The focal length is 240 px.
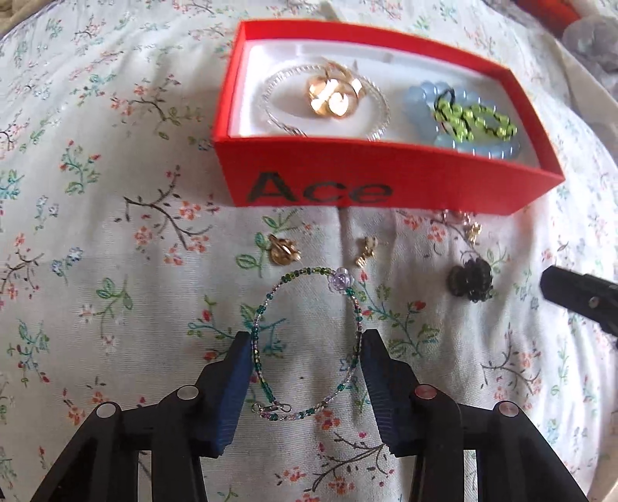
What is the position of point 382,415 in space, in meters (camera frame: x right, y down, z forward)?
(0.023, 0.049, 0.078)

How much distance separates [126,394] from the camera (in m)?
0.108

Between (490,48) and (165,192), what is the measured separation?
447 millimetres

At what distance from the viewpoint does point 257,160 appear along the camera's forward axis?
0.340 ft

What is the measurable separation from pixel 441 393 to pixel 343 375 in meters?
0.061

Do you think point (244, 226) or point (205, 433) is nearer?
point (205, 433)

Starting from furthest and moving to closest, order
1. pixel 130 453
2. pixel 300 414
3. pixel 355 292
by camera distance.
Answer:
pixel 355 292
pixel 300 414
pixel 130 453

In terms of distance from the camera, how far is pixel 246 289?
0.132 meters

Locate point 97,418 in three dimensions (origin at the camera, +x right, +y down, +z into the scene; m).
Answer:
(-0.063, 0.047, 0.056)

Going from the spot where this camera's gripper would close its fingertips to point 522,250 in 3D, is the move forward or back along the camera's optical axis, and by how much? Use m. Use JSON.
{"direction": "forward", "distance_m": 0.020}

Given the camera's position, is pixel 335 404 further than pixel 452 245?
No

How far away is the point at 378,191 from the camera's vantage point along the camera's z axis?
13.3cm

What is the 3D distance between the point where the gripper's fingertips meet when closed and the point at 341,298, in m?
0.024

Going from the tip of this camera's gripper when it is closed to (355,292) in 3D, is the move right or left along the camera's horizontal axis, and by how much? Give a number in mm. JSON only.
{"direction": "right", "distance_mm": 23}

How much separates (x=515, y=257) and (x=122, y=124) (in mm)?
273

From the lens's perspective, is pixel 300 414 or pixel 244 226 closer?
pixel 300 414

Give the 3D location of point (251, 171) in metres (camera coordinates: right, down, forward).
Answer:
(-0.024, -0.037, 0.111)

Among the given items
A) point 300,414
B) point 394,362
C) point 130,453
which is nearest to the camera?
point 130,453

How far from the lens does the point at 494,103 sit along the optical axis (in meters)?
0.132

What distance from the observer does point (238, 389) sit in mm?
89

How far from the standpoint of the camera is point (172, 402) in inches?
2.76

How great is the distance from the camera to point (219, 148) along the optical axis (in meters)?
0.094

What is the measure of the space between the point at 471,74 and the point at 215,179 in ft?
0.579

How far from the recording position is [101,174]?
5.20 inches

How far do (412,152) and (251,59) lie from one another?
0.323ft

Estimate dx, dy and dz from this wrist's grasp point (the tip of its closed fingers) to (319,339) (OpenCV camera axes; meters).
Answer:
(0.005, 0.003, 0.000)

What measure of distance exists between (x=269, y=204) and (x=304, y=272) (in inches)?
1.56
